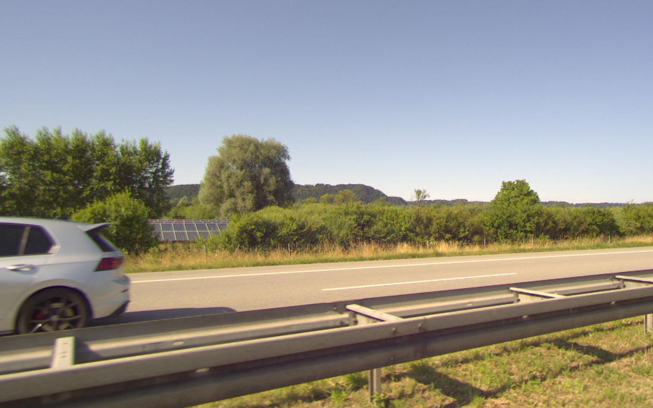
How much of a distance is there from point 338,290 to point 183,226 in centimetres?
3463

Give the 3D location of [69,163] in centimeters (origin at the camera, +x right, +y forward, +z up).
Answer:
(-3601, 6304, 554)

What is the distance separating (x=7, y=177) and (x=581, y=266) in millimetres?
70575

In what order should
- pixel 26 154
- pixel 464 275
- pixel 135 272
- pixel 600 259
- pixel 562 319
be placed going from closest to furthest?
pixel 562 319
pixel 135 272
pixel 464 275
pixel 600 259
pixel 26 154

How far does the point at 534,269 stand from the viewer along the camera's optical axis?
38.1 ft

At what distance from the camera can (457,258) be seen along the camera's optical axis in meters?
15.7

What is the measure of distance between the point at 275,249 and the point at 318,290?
8.28 ft

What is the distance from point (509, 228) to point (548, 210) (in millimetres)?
4378

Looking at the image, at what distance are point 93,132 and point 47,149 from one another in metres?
6.52

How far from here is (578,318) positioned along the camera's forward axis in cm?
374

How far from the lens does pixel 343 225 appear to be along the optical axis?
2827 cm

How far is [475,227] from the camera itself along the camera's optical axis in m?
34.3

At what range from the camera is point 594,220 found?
133 feet

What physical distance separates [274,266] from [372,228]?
80.2ft

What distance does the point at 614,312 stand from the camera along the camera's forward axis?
403 centimetres

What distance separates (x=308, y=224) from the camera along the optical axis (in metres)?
27.1

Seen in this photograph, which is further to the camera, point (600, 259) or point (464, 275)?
point (600, 259)

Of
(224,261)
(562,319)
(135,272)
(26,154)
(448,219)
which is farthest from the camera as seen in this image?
(26,154)

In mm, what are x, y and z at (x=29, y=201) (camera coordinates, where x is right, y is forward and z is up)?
(-42414, 64617, 362)

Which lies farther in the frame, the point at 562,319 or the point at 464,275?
the point at 464,275

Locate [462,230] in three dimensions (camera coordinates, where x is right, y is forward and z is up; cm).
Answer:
(1058, 3236, -196)

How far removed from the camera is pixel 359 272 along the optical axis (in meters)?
11.4

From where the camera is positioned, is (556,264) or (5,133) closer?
(556,264)
